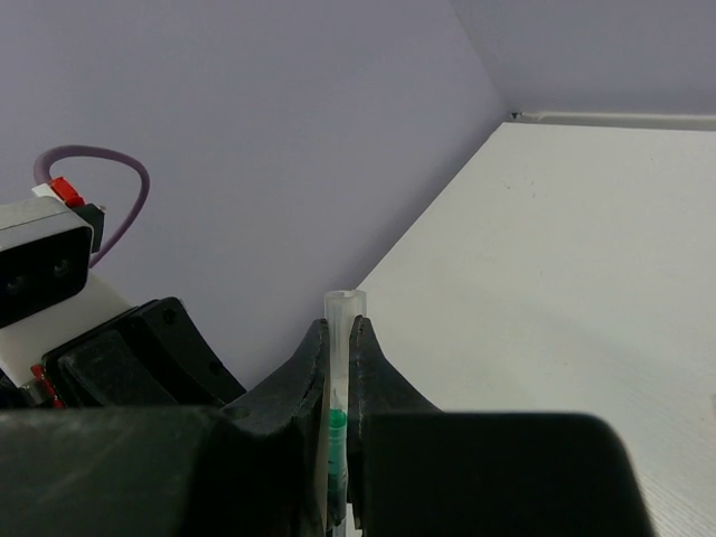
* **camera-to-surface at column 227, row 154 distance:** 61.5cm
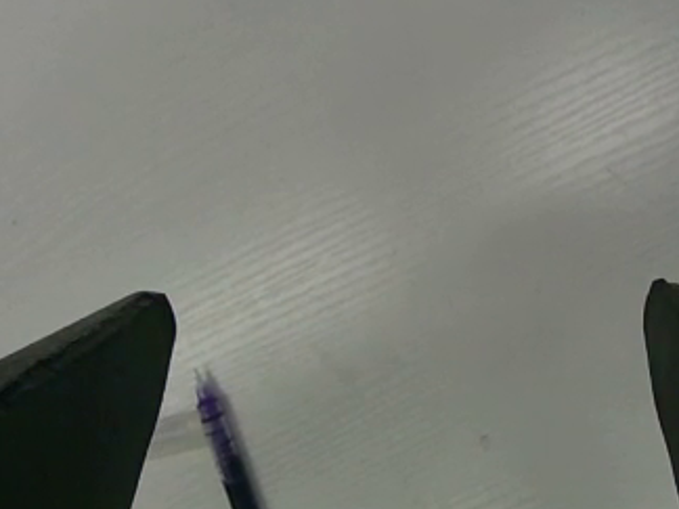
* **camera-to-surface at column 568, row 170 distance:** 30.7cm
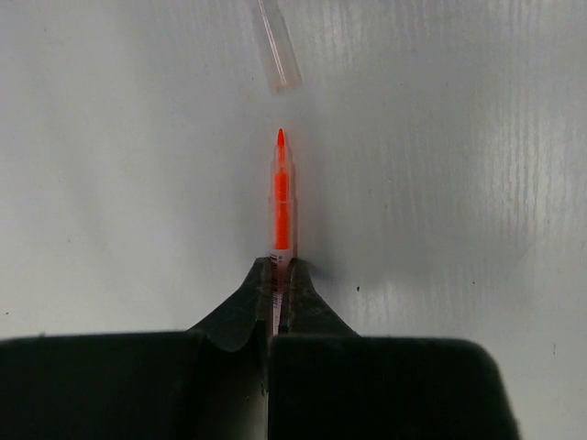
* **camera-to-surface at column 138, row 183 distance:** 15.1cm
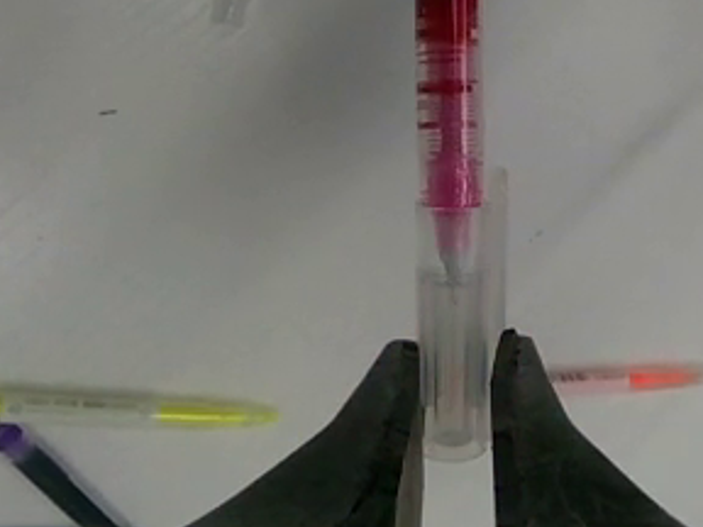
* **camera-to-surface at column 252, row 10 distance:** 31.7cm
